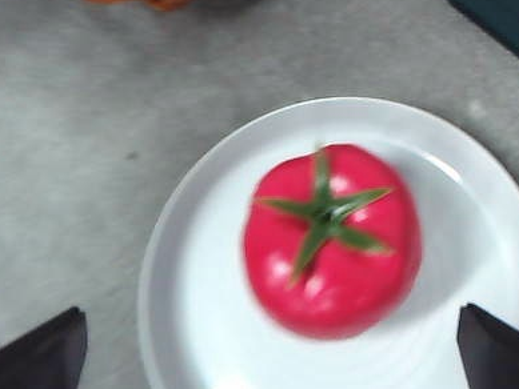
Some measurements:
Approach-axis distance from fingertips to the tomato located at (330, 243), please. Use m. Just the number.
0.106
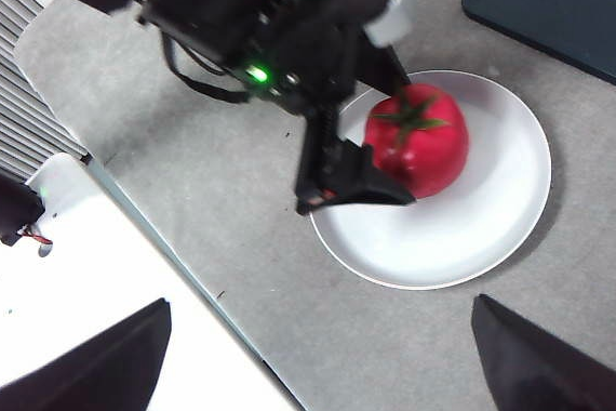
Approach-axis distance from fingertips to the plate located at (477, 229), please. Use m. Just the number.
0.221
